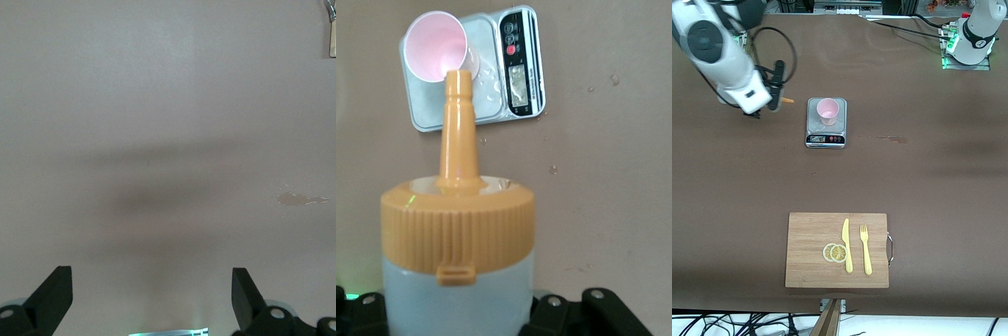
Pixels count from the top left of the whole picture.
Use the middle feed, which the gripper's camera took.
<question>Say the depth of the spot at pixel (618, 199). (in inches)</question>
<answer>The scene depth at the spot at pixel (618, 199) is 16.0in.</answer>
<question>Say the depth of the sauce bottle at pixel (459, 249). (in inches)</question>
<answer>The scene depth at the sauce bottle at pixel (459, 249) is 2.8in.</answer>
<question>Say the depth of the spot at pixel (378, 301). (in inches)</question>
<answer>The scene depth at the spot at pixel (378, 301) is 4.1in.</answer>
